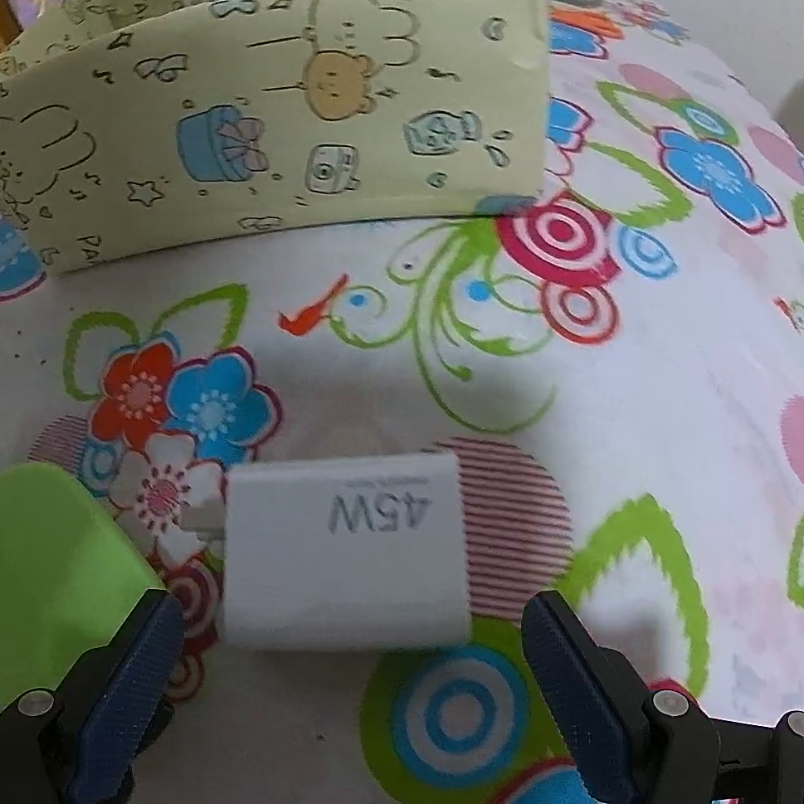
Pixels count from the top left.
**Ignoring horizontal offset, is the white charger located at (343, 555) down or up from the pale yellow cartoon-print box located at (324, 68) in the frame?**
down

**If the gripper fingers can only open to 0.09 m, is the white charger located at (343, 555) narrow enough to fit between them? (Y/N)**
Y

